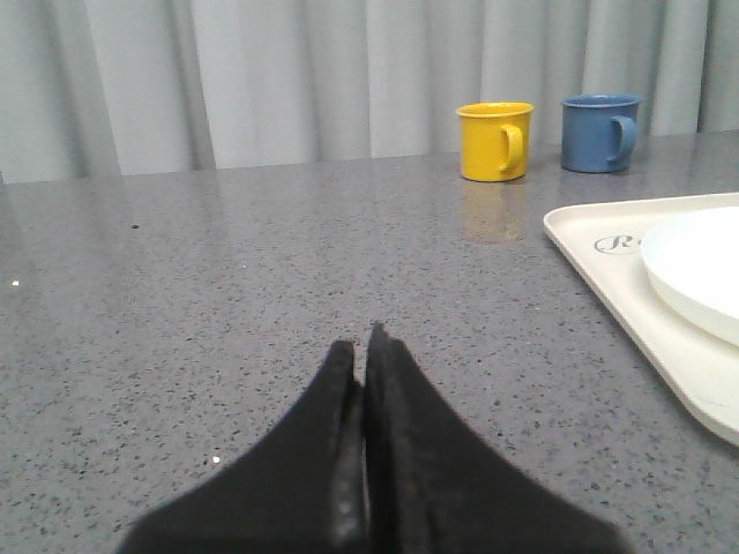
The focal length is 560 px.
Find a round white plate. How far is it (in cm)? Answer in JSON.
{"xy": [691, 248], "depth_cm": 36.3}
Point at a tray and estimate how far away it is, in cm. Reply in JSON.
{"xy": [598, 236], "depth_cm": 41.1}
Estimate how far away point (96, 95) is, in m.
0.707
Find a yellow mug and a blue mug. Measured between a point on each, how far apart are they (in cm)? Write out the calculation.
Yellow mug: pixel (493, 155), depth ≈ 56.2 cm
Blue mug: pixel (598, 121), depth ≈ 54.7 cm
Gap in the image plane ≈ 10.1 cm
Depth gap = 56.2 − 54.7 = 1.5 cm
Straight-line distance = √(gap in the image plane² + depth gap²) = √(10.1² + 1.5²) = 10.2 cm
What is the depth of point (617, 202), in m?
0.486
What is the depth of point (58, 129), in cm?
71.8
